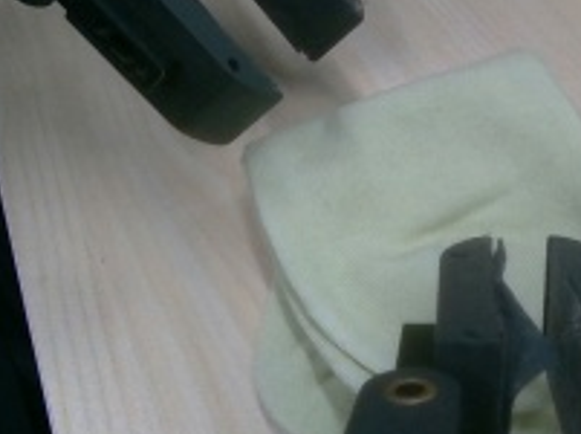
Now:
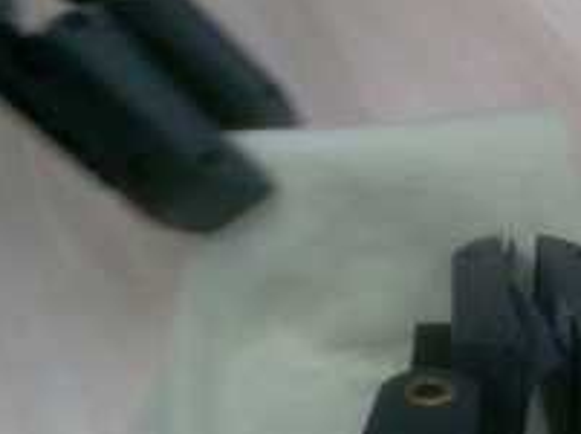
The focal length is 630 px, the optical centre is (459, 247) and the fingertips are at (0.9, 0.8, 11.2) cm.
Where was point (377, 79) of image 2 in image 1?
[431, 16]
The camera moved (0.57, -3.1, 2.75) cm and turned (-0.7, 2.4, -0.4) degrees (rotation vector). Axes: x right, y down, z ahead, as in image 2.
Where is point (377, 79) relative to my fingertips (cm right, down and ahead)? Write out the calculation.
Same point in image 1: (431, 16)
Lens distortion: small
Corrected for the turn = (431, 16) rotated by (0.7, -2.4, 0.4) degrees = (406, 6)
Shift in y = 6 - 79 = -73 px
Pixels from centre = 6 - 247 = -241 px
Depth = (focal length * move down - pixels from centre * move ahead) / shift = (630 * (-3.1) - (-241) * 2.75) / (-73) = (-1953 - (-662.75)) / (-73) = -1290.25 / (-73) = 17.7 cm
Right of the camera = (x - centre x) * depth / focal length = (377 - 459) * 17.7 / 630 = -2.3 cm
Down from the camera = (y - centre y) * depth / focal length = (79 - 247) * 17.7 / 630 = -4.7 cm
From the fingertips = (right, down, depth) - fingertips = (-2.3, -4.7, 17.7) - (0.9, 0.8, 11.2) = (-3.2, -5.5, 6.5) cm
Between the fingers? no
